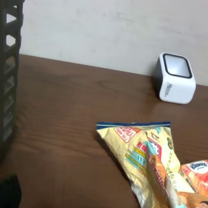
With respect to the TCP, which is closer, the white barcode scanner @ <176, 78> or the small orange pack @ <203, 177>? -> small orange pack
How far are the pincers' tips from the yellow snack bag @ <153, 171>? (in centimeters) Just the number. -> 16.7
